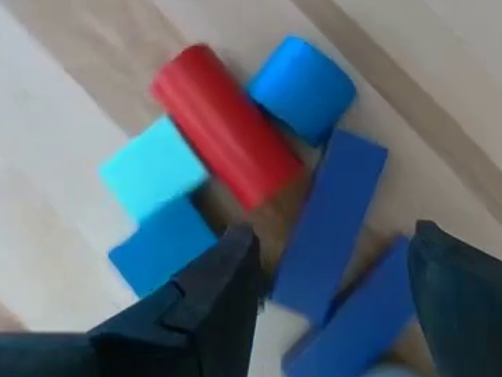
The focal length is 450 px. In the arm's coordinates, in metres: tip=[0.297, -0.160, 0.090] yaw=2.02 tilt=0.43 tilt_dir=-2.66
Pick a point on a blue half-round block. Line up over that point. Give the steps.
Blue half-round block: at (303, 91)
Going straight down, the gripper lands at: (320, 229)
Gap right in the picture ≈ -0.006 m
Gap up in the picture ≈ 0.053 m
Picture right, in the arm's axes = (cos(yaw), sin(yaw)) = (cos(2.02), sin(2.02)) = (-0.434, 0.901)
Picture up, in the arm's axes = (-sin(yaw), cos(yaw)) = (-0.901, -0.434)
Move = gap right · picture right + gap up · picture up = -0.006 · (-0.434, 0.901) + 0.053 · (-0.901, -0.434) = (-0.045, -0.028) m
New position = tip + move = (0.297, -0.160) + (-0.045, -0.028) = (0.252, -0.188) m
Length of the move = √((-0.045)² + (-0.028)²) = 0.053 m
Lined up before moving (within 0.02 m)? 0.053 ≥ 0.02, so no
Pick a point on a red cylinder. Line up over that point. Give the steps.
Red cylinder: at (241, 148)
Going straight down, the gripper lands at: (320, 229)
Gap right in the picture ≈ -0.029 m
Gap up in the picture ≈ 0.030 m
Picture right, in the arm's axes = (cos(yaw), sin(yaw)) = (cos(2.02), sin(2.02)) = (-0.434, 0.901)
Picture up, in the arm's axes = (-sin(yaw), cos(yaw)) = (-0.901, -0.434)
Move = gap right · picture right + gap up · picture up = -0.029 · (-0.434, 0.901) + 0.030 · (-0.901, -0.434) = (-0.014, -0.039) m
New position = tip + move = (0.297, -0.160) + (-0.014, -0.039) = (0.283, -0.199) m
Length of the move = √((-0.014)² + (-0.039)²) = 0.041 m
Lined up before moving (within 0.02 m)? 0.041 ≥ 0.02, so no
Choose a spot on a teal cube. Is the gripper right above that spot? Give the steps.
Teal cube: at (152, 174)
Going straight down, the gripper lands at: (320, 229)
Gap right in the picture ≈ -0.063 m
Gap up in the picture ≈ 0.021 m
Picture right, in the arm's axes = (cos(yaw), sin(yaw)) = (cos(2.02), sin(2.02)) = (-0.434, 0.901)
Picture up, in the arm's axes = (-sin(yaw), cos(yaw)) = (-0.901, -0.434)
Move = gap right · picture right + gap up · picture up = -0.063 · (-0.434, 0.901) + 0.021 · (-0.901, -0.434) = (0.008, -0.066) m
New position = tip + move = (0.297, -0.160) + (0.008, -0.066) = (0.305, -0.226) m
Length of the move = √(0.008² + (-0.066)²) = 0.066 m
Lined up (within 0.02 m)? 0.066 ≥ 0.02, so no
